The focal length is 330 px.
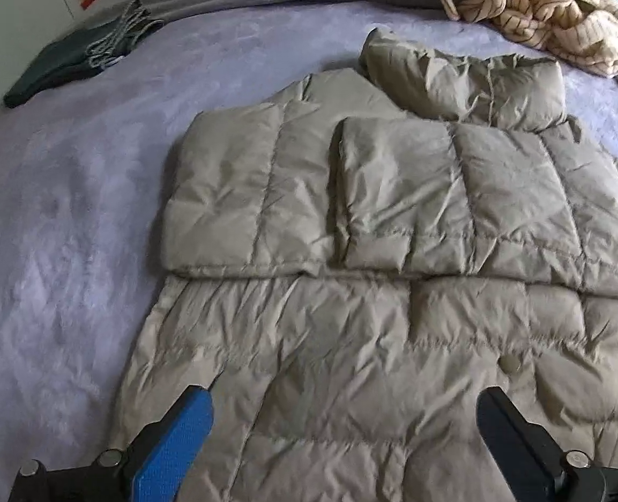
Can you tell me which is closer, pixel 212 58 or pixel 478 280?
pixel 478 280

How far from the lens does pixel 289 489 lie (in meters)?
0.156

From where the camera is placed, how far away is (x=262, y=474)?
0.537 ft

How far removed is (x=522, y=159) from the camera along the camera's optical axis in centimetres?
23.4

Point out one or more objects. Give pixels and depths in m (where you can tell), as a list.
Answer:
- dark folded garment (67, 63)
- beige quilted puffer jacket (394, 304): 0.214 m
- lavender bedspread (45, 250)

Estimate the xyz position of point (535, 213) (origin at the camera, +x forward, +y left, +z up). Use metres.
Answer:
(0.213, -0.175, 0.035)

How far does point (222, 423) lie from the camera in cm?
18.4

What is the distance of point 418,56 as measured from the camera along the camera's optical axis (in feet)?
0.924

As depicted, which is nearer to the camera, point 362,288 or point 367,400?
point 367,400

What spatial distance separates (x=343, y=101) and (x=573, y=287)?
0.858ft

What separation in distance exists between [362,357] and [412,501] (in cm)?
9.4

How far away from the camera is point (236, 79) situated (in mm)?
380

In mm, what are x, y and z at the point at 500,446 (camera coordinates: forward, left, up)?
(76, -59, -59)

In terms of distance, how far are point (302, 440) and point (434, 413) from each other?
80 millimetres

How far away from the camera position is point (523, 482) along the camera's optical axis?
5.7cm

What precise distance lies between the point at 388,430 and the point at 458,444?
42 mm

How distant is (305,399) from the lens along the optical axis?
18.4 cm

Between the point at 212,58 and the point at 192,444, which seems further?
the point at 212,58
